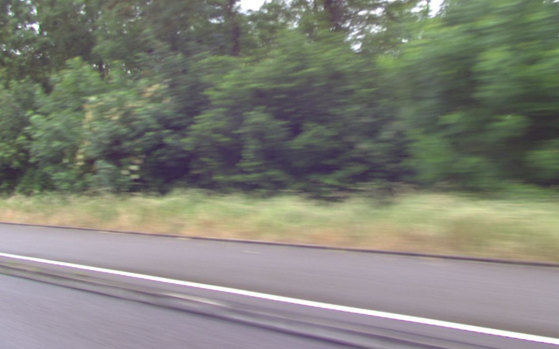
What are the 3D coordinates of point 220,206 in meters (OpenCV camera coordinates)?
(-1.24, 0.65, 11.32)

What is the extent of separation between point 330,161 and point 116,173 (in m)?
5.89

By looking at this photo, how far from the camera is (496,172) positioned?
9990 mm

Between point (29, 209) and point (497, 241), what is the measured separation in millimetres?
13018

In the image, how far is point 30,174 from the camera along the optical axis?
1994 cm

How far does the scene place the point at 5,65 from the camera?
23.4m

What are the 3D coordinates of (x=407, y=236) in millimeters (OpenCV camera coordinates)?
(1879, 887, 7959)

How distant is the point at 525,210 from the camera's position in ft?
24.1

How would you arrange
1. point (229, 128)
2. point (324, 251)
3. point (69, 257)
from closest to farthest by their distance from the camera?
point (324, 251), point (69, 257), point (229, 128)

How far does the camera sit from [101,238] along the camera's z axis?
1133cm

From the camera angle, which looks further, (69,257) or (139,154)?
(139,154)

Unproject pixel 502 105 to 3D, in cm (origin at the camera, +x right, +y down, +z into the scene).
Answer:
(379, -114, 933)

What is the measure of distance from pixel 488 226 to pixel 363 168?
4.76 meters

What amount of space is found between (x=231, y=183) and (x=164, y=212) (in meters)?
2.39

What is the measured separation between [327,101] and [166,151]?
4.76 m

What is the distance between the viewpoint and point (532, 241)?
6983 mm

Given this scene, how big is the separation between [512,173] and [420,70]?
2.72 metres

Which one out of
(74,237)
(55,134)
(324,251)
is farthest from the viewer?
(55,134)

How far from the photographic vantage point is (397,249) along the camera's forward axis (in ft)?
26.2

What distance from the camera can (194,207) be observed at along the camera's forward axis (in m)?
11.5

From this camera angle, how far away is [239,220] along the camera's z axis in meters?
10.3

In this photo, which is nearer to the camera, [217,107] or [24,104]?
[217,107]
